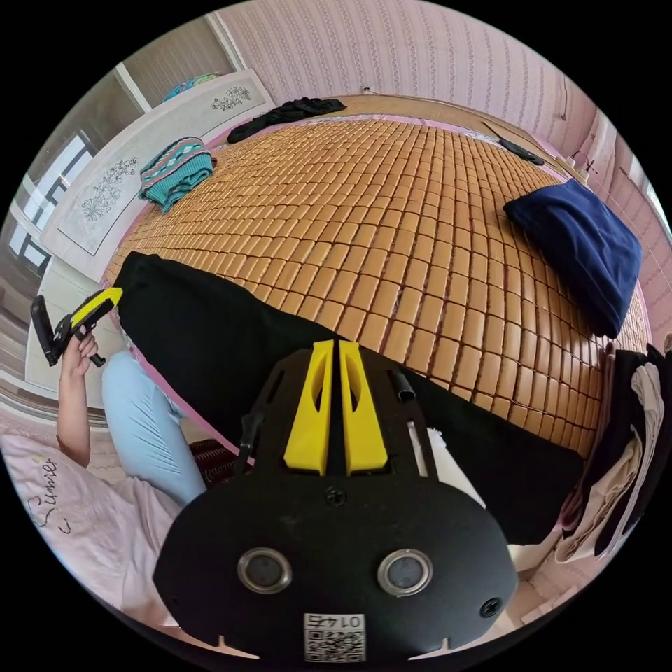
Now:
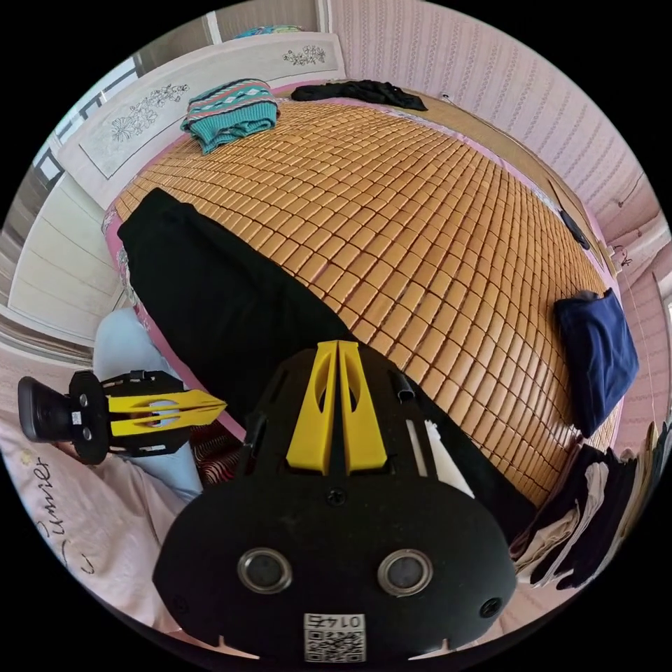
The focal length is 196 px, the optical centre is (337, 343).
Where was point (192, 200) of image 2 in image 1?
[158, 251]
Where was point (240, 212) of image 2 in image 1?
[188, 248]
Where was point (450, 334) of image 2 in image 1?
[363, 271]
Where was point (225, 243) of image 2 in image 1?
[175, 273]
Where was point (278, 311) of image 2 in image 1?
[209, 305]
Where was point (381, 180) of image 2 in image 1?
[293, 180]
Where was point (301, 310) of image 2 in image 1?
[222, 298]
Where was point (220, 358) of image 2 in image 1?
[176, 357]
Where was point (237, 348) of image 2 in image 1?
[186, 345]
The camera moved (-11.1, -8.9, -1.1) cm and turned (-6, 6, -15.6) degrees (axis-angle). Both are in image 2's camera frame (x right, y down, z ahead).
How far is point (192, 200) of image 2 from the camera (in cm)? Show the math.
In image 1: (158, 251)
Lens distortion: too large to triangulate
Depth: about 29.3 cm
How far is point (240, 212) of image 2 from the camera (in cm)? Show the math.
In image 1: (188, 248)
Lens distortion: too large to triangulate
Depth: about 27.4 cm
